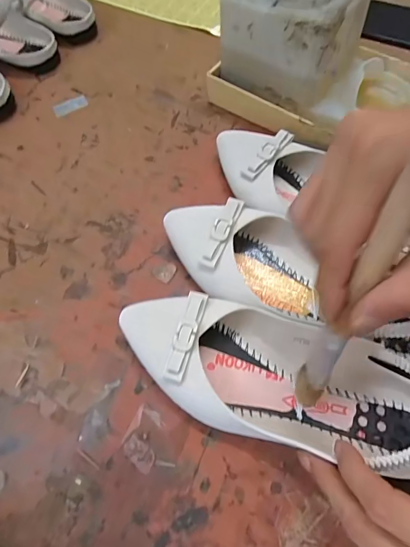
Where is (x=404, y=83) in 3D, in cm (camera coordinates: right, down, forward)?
(20.8, -19.9, 39.0)

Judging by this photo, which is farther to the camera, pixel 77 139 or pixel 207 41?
pixel 207 41

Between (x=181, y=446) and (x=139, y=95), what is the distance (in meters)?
0.394

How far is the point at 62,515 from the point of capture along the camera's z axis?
27.6 cm

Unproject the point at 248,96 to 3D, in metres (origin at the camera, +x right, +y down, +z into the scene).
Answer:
(0.046, -0.188, 0.395)

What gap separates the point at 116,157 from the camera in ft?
1.383

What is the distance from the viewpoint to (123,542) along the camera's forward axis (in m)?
0.269

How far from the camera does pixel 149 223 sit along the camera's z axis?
1.241ft

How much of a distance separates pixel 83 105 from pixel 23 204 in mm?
152

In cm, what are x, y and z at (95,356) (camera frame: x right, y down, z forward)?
(-9.3, 7.0, 32.5)

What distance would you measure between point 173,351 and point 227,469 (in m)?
0.095

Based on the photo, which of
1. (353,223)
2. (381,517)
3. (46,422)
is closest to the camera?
(353,223)

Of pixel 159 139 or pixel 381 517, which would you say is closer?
pixel 381 517

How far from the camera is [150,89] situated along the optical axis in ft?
1.530

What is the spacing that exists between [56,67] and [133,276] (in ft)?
1.082

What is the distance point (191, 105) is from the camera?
450 mm

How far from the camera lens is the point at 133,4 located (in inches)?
21.16

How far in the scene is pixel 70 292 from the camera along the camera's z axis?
352mm

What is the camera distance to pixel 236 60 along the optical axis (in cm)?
39.4

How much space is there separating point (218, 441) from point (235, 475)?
25mm

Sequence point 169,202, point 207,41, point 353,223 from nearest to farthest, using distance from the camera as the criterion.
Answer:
point 353,223
point 169,202
point 207,41

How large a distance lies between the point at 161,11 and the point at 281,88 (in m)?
0.272

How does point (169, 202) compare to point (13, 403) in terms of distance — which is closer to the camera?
point (13, 403)
